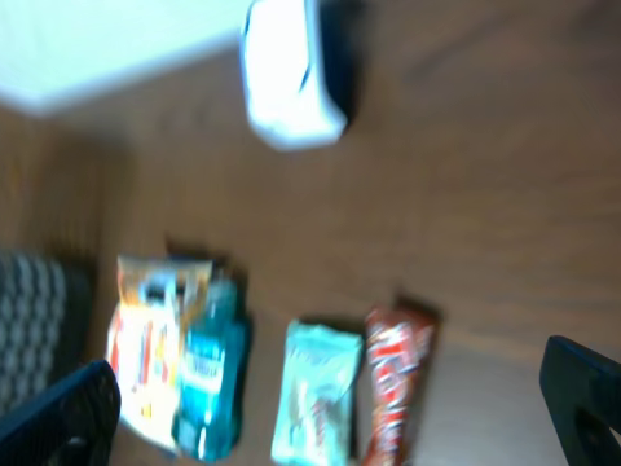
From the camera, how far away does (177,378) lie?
0.465m

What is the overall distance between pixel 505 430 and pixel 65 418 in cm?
30.2

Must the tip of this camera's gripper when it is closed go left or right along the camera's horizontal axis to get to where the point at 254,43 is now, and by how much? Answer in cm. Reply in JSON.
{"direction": "left", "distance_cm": 5.4}

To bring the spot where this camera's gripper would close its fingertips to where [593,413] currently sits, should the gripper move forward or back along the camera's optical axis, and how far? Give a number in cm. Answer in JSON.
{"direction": "back", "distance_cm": 2.3}

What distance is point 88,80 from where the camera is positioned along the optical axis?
0.760 meters

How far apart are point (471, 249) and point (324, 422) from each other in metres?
0.185

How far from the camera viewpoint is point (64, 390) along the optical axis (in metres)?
0.076

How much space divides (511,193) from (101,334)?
56.2cm

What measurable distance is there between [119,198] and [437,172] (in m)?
0.487

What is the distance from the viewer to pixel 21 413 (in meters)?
0.071

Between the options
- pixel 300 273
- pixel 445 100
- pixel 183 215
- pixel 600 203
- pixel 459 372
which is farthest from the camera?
pixel 183 215

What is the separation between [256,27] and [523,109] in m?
0.244

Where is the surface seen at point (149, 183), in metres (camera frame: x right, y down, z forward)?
(-0.228, -0.071, 0.597)

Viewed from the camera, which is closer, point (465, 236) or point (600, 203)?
point (600, 203)

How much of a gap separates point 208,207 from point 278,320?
17.5cm

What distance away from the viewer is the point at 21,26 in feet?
1.979

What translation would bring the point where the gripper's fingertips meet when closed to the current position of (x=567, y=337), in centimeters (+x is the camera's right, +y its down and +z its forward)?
(17.4, 3.6, 18.6)

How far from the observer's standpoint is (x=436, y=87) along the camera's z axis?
14.42 inches

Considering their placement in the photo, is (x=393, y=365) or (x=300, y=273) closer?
(x=393, y=365)

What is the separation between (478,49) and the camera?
1.149 feet

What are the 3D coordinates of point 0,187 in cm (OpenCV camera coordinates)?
(-64.0, -9.5, 86.7)

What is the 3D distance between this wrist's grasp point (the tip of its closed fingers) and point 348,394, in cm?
28.0

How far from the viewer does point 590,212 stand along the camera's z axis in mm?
285

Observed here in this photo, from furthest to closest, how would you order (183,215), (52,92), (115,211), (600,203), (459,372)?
(52,92), (115,211), (183,215), (459,372), (600,203)

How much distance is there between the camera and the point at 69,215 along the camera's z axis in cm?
72.3

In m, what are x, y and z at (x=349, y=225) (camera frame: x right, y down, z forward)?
(0.037, -0.007, 0.394)

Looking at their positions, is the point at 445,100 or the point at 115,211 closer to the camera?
the point at 445,100
